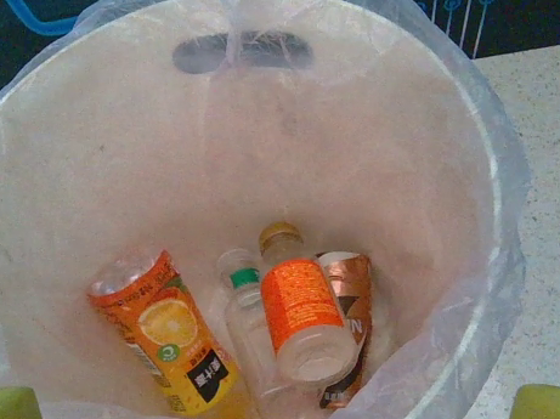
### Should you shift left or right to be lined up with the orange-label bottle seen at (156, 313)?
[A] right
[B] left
[B] left

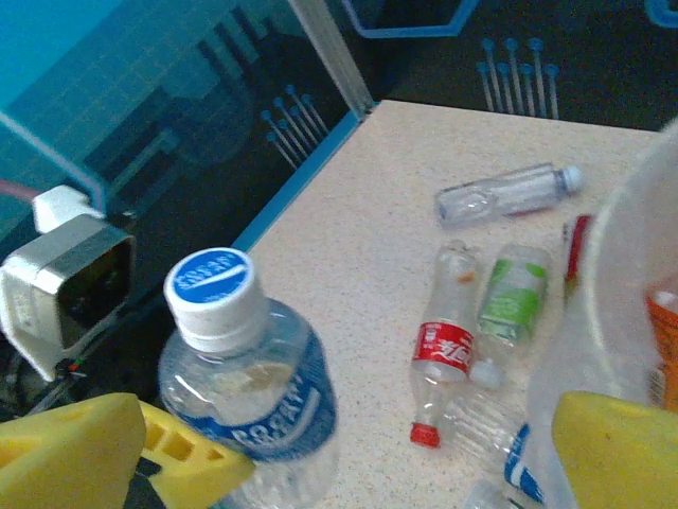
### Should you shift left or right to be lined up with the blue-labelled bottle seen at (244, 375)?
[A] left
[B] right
[A] left

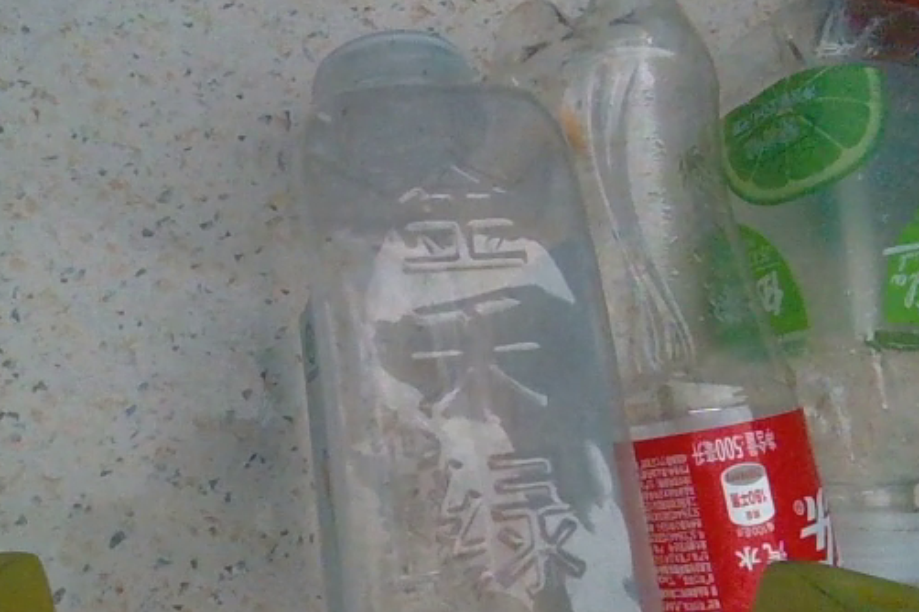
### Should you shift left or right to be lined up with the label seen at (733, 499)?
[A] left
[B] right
[B] right

